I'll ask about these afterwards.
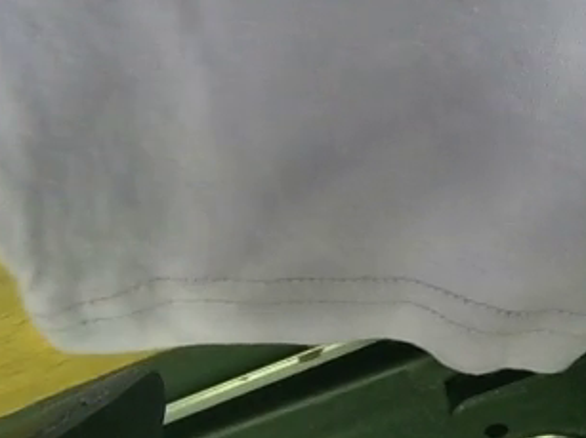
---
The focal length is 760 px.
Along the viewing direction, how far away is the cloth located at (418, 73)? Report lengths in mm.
139

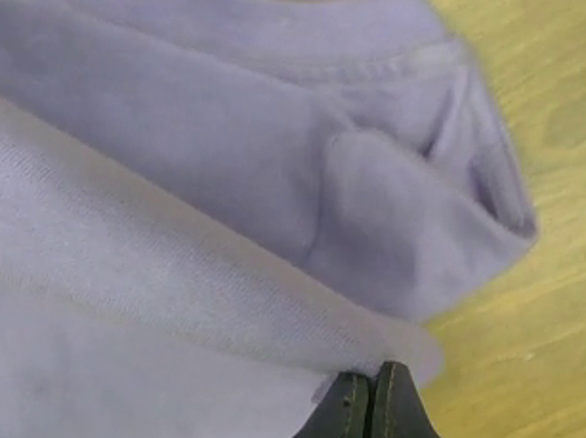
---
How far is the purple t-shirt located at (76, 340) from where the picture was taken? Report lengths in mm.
245

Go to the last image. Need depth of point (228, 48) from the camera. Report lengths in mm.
232

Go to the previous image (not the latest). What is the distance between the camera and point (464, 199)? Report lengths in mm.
153

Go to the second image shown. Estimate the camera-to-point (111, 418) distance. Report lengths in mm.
252

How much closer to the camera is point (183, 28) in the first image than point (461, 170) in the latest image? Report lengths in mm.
93

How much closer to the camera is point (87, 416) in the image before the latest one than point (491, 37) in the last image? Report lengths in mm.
109

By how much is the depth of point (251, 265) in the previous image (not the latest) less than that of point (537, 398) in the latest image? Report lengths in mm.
81

